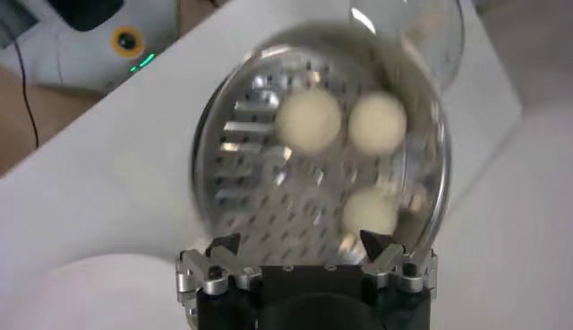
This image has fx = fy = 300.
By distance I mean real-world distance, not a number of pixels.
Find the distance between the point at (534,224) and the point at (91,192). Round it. 0.73 metres
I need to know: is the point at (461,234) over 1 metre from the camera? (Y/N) N
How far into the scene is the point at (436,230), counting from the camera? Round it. 0.36 metres
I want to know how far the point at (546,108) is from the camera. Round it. 0.71 metres
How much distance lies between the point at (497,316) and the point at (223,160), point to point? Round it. 0.48 metres
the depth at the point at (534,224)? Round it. 0.52 metres
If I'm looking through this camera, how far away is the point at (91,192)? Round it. 0.41 metres
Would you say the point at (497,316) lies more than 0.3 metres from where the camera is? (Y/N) Y
